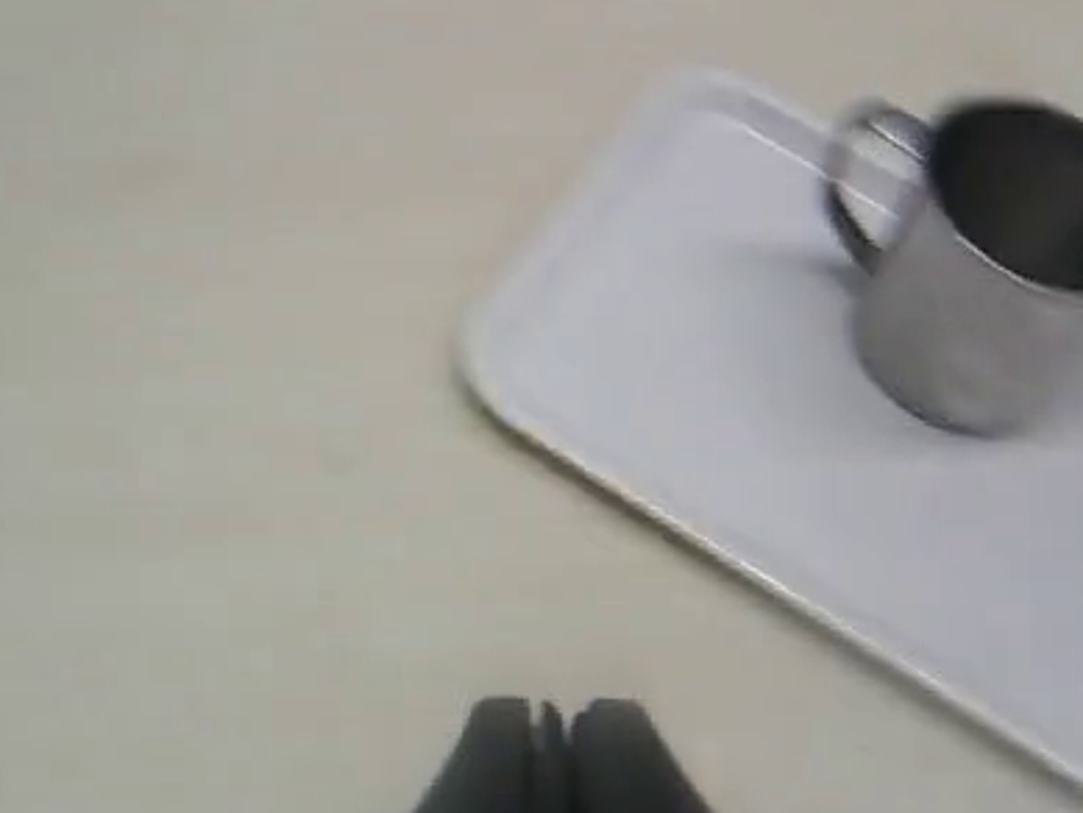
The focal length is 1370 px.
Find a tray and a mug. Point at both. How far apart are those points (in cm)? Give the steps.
Tray: at (1059, 574), depth ≈ 47.4 cm
Mug: at (1034, 232), depth ≈ 47.6 cm
Difference in the image plane ≈ 11.9 cm
Depth difference = 47.6 - 47.4 = 0.2 cm
Distance = √(difference in the image plane² + depth difference²) = √(11.9² + 0.2²) = 11.9 cm
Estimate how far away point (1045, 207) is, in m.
0.474
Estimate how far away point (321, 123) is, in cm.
54.4
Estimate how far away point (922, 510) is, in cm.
48.0
